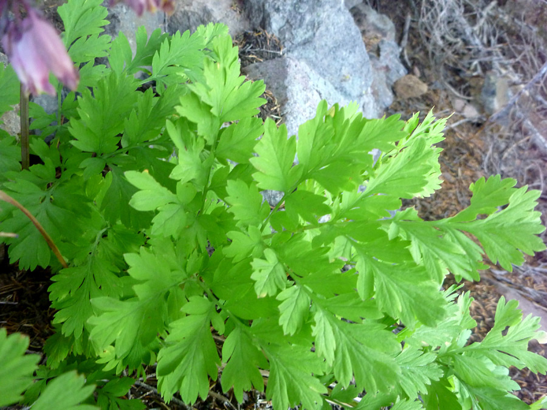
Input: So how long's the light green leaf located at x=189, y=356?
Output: 5.8cm
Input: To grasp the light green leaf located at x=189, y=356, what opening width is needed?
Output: 3.5cm
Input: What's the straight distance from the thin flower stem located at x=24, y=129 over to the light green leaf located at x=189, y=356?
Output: 18.5cm
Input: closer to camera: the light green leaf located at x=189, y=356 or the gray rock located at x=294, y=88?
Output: the light green leaf
